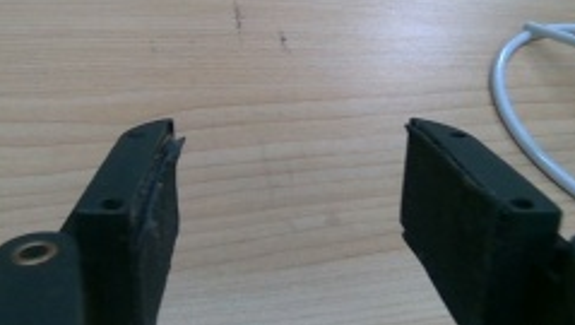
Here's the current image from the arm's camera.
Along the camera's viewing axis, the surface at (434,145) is 9.3 centimetres out.
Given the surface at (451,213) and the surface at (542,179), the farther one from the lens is the surface at (542,179).
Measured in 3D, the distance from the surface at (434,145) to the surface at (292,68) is 15.9 centimetres.
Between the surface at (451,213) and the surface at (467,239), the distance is 0.6 centimetres.
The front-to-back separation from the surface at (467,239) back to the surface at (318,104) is 15.2 centimetres.
